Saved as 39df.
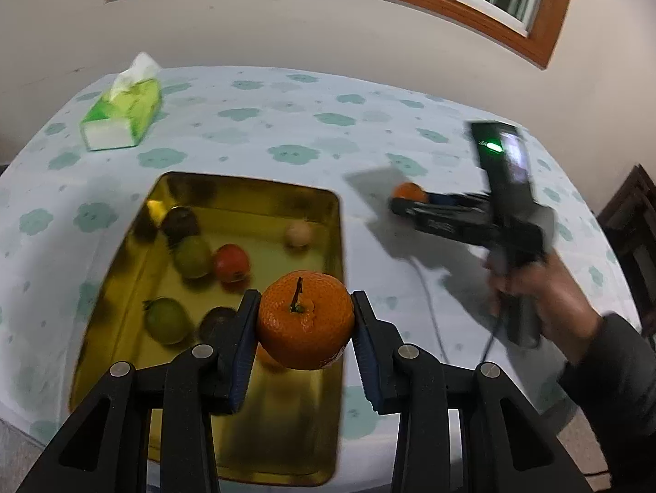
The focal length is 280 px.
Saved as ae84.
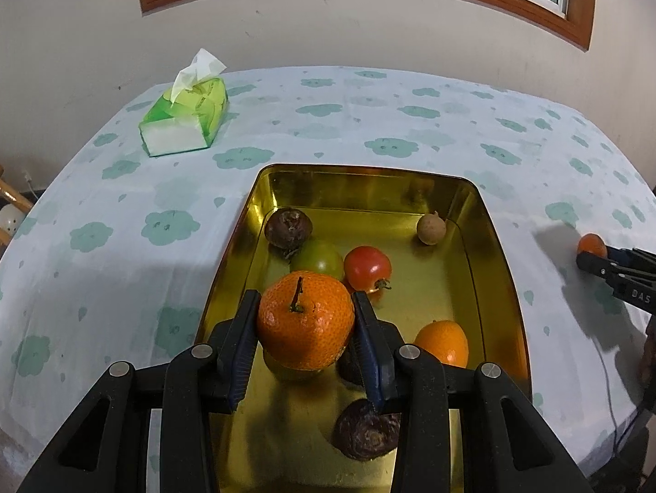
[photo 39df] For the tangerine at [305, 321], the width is 34 millimetres.
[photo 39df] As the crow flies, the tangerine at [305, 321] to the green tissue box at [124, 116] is 375 millimetres.
